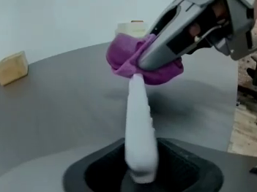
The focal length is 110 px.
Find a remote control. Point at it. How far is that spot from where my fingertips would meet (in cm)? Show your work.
Where the fingertips would meet: at (146, 136), depth ≈ 11.0 cm
Remote control: at (140, 127), depth ≈ 9.1 cm
Forward = object depth − fingertip depth = 9.1 − 11.0 = -1.9 cm
Right of the fingertips ≈ -0.7 cm
Down from the fingertips ≈ -1.7 cm
Distance = √(forward² + right² + down²) = √((-1.9)² + (-0.7)² + (-1.7)²) = 2.6 cm
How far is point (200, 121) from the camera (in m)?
0.135
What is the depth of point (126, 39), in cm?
14.4
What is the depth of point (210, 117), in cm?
13.8
